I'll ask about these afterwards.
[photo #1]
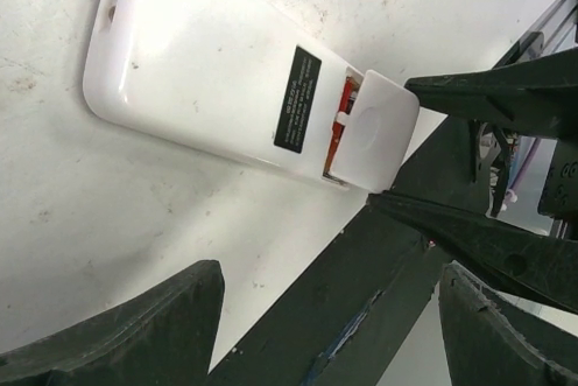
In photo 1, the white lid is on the right.
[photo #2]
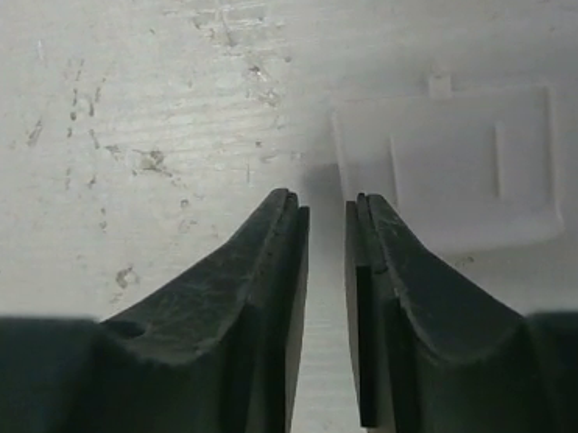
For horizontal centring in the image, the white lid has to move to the left.
